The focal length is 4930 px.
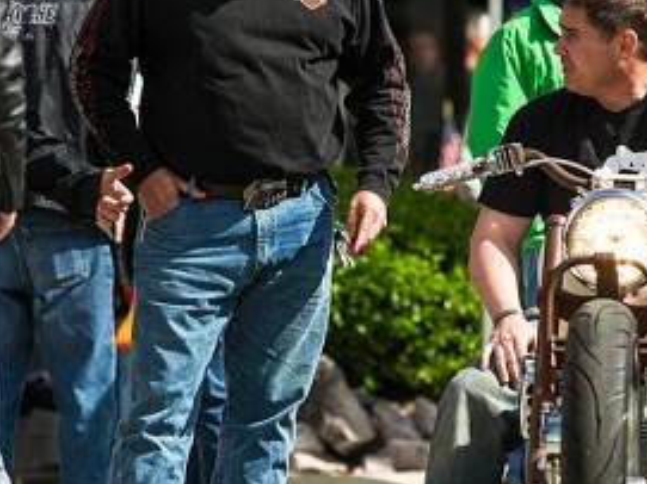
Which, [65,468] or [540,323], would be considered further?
[65,468]

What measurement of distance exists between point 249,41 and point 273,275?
0.67 metres

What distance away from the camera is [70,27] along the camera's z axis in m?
14.8

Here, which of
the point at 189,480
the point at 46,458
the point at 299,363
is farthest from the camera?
the point at 46,458

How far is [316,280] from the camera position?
12.9m

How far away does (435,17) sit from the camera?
37.3 m

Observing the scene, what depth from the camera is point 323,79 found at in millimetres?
12814

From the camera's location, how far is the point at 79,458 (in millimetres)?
14752

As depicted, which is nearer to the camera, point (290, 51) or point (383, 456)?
point (290, 51)

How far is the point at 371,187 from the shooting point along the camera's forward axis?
42.8 ft

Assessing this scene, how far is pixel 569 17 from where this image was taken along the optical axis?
478 inches

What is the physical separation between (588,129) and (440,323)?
9413mm

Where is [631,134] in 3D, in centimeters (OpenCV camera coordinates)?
(76, -27, 1217)

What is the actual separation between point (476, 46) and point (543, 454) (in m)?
17.3

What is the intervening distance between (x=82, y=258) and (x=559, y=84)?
4.94 feet

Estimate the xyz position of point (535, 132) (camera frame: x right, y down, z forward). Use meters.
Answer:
(0.53, -0.28, 12.38)

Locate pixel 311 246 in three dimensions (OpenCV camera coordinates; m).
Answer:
(-0.03, 0.01, 12.84)

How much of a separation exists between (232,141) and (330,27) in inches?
19.9

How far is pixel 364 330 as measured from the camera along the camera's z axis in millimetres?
21472

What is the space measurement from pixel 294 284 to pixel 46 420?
23.1 ft

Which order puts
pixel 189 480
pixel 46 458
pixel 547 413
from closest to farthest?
pixel 547 413 → pixel 189 480 → pixel 46 458

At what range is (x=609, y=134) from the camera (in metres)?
12.2
